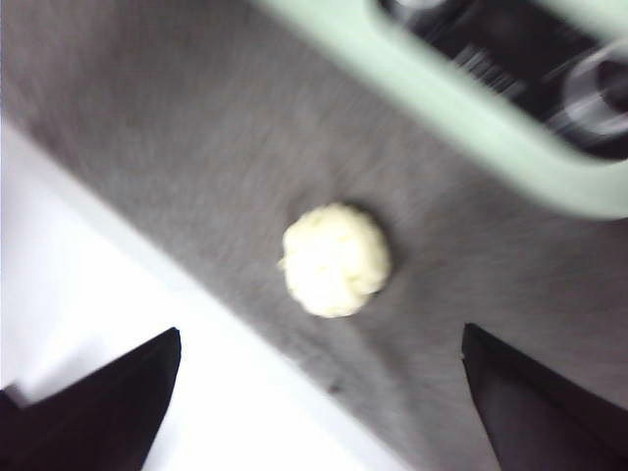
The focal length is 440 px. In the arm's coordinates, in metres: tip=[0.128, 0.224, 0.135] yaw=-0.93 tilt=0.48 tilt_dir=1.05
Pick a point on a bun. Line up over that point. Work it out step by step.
Bun: pixel (334, 259)
Going straight down, the gripper lands at: (361, 308)
Offset right in the picture ~ -0.012 m
Offset up in the picture ~ 0.024 m
Picture right, in the arm's axes = (cos(yaw), sin(yaw)) = (cos(-0.93), sin(-0.93)) = (0.598, -0.802)
Picture up, in the arm's axes = (-sin(yaw), cos(yaw)) = (0.802, 0.598)
Move = offset right * picture right + offset up * picture up = -0.012 * (0.598, -0.802) + 0.024 * (0.802, 0.598) = (0.012, 0.024) m
Goal = tip + move = (0.128, 0.224) + (0.012, 0.024) = (0.140, 0.248) m
Distance to move = sqrt(0.012**2 + 0.024**2) = 0.027 m
Lined up before the move (within 0.02 m)? 0.027 >= 0.02, so no
